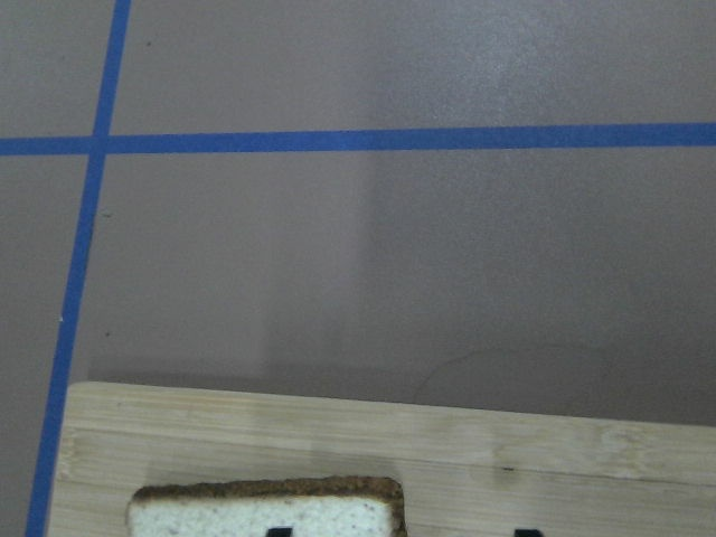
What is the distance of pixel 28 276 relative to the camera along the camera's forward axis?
0.270 meters

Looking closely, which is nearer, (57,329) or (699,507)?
(699,507)

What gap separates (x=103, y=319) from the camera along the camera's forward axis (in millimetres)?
257

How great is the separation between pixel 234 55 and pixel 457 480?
0.750ft

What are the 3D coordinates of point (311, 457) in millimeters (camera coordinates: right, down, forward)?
(-19, 77, 209)

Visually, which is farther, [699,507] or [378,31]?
[378,31]

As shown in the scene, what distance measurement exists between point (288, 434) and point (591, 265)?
5.67 inches

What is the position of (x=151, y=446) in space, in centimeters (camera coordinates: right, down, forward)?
(-9.0, 7.8, 22.3)

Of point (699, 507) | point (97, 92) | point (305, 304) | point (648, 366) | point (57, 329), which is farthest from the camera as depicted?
point (97, 92)

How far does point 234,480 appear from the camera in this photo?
0.214 m

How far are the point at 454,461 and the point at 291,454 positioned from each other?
65 millimetres

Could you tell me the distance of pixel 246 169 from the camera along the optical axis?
256 mm

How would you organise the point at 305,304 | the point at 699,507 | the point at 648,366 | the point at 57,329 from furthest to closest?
the point at 57,329 → the point at 305,304 → the point at 648,366 → the point at 699,507

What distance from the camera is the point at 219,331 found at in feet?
0.798

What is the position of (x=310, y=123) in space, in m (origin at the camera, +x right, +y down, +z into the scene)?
(-0.024, -0.070, 0.253)

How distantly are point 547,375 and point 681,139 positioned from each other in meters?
0.115

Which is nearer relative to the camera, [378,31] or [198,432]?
[198,432]

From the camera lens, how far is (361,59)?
0.254 m

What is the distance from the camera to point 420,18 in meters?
0.252

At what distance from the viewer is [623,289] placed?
21.2 centimetres

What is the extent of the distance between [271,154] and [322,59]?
55 millimetres

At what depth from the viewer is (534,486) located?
0.622ft

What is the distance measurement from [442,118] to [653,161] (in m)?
0.092
